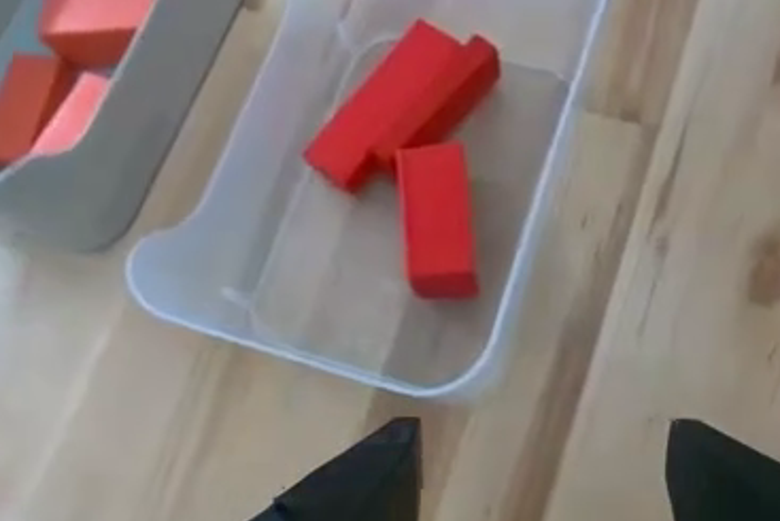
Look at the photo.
If the orange cube @ column 94, row 15 were shoved to the left across the picture, would it head toward the edge or the middle?
A. the edge
B. the middle

A

If a plan requires the orange cube @ column 94, row 15 to be right of the gripper in the camera view, is that requirement met?
A. yes
B. no

B

